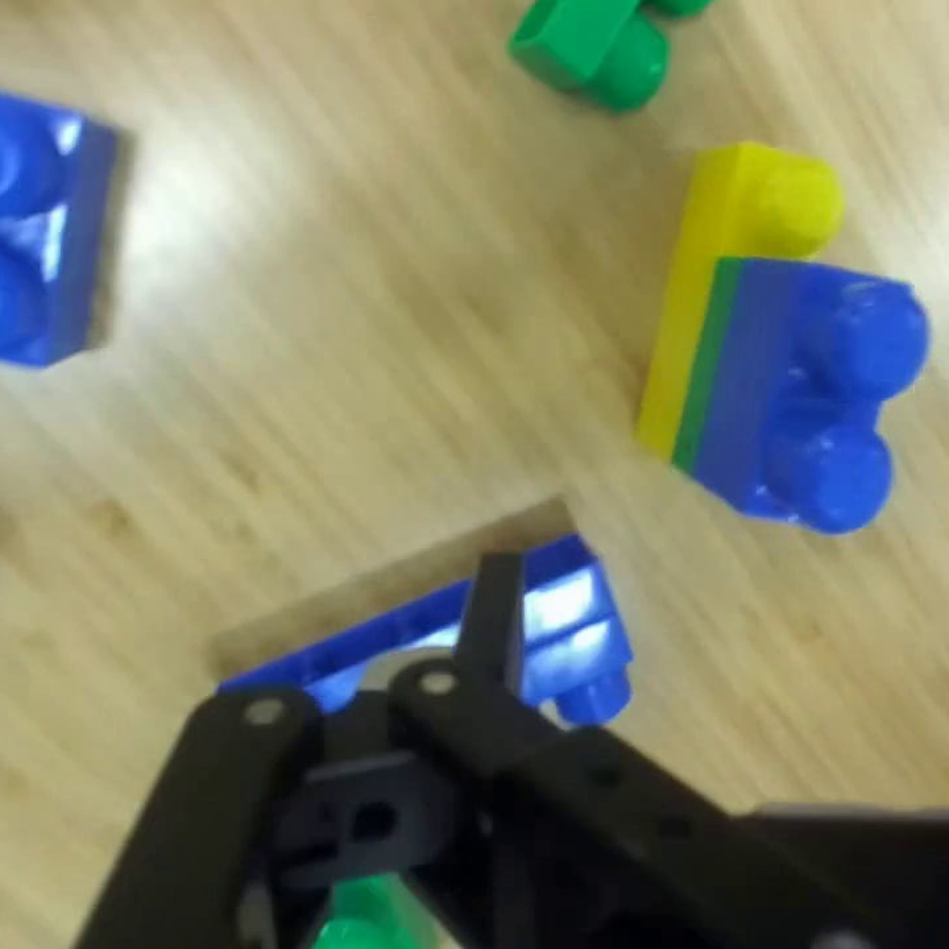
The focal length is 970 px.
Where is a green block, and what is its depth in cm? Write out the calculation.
Position in the image: (721, 298)
Endpoints: (682, 469), (731, 259)
Size in pixels = √((731 - 682)² + (469 - 259)²) = 216 px
Physical size ≈ 6.1 cm
Depth = focal length × physical size / size in pixels = 970 × 6.1 / 216 = 27.4 cm
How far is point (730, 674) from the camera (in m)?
0.36
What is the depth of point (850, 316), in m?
0.22
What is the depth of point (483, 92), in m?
0.29
